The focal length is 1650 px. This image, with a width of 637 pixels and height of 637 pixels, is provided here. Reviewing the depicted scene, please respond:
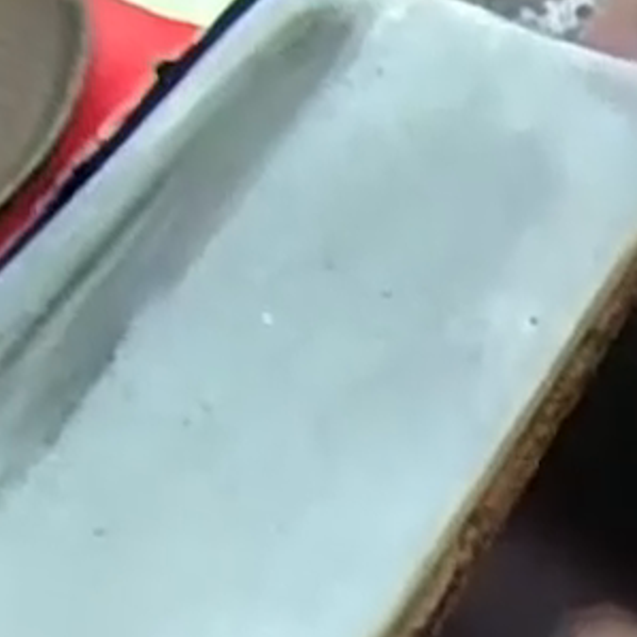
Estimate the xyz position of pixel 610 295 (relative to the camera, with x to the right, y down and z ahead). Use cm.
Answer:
(5.2, -0.4, 29.3)

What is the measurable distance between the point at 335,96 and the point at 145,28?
0.048m

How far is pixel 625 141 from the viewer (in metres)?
0.308

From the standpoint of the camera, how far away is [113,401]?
279mm

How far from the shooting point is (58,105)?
1.002 feet

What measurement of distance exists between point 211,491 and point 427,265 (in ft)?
0.191

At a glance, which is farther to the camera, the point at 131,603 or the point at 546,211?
the point at 546,211

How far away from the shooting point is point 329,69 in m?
0.321

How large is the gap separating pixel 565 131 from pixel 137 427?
0.329 feet

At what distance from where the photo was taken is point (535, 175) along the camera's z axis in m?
0.306

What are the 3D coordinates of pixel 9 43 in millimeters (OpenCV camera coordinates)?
(-60, -54, 323)

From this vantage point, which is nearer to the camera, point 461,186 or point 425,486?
point 425,486

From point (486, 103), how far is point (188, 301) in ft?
0.237

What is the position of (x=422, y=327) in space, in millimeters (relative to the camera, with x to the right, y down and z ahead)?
(18, 1, 287)

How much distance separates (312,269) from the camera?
0.294 metres

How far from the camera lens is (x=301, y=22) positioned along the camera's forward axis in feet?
1.071

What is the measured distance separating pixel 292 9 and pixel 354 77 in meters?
0.021

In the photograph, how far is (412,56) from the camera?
322 millimetres

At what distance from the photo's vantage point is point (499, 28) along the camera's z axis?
1.068 feet
